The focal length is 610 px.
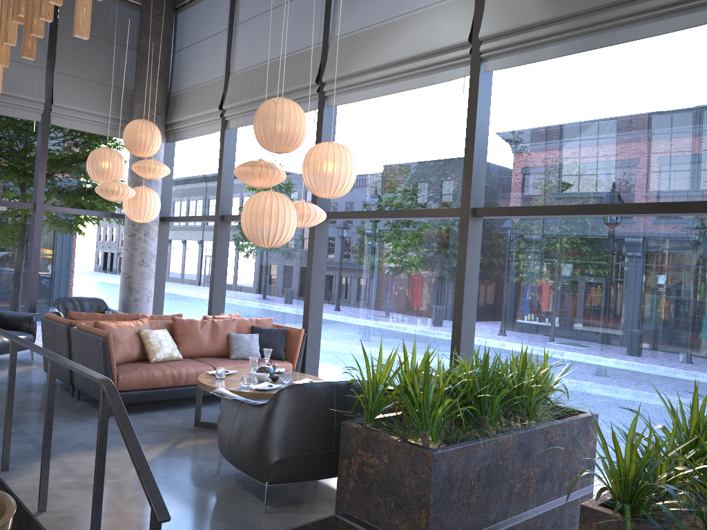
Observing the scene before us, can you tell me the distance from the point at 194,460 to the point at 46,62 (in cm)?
687

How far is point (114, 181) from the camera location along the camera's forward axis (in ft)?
24.7

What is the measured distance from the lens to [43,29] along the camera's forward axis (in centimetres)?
545

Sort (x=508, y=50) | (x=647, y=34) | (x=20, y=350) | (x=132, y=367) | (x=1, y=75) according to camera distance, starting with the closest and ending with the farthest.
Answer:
(x=647, y=34)
(x=508, y=50)
(x=132, y=367)
(x=1, y=75)
(x=20, y=350)

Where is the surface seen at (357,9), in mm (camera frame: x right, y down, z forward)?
(40, -2703, 6470)

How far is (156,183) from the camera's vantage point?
9.30 meters

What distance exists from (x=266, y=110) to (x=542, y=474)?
349 centimetres

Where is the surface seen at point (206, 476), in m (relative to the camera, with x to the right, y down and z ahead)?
(-0.97, 1.40, 4.04)

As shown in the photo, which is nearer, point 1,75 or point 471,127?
point 471,127

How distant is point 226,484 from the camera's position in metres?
3.92

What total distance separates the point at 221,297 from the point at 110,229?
2083 inches

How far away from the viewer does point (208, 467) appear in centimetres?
422

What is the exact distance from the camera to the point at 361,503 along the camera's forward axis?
3436mm

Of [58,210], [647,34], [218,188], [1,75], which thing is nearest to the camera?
[647,34]

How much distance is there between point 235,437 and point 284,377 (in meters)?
1.45

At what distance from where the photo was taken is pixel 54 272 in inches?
664

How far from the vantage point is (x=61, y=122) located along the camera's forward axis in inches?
348

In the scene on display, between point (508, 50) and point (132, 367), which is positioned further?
point (132, 367)

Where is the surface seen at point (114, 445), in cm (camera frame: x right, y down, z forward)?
(-178, 134, 456)

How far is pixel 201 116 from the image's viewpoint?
8.77 metres

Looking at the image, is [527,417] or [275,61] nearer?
[527,417]

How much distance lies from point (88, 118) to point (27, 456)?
6.21 meters

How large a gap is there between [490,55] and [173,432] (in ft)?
13.4
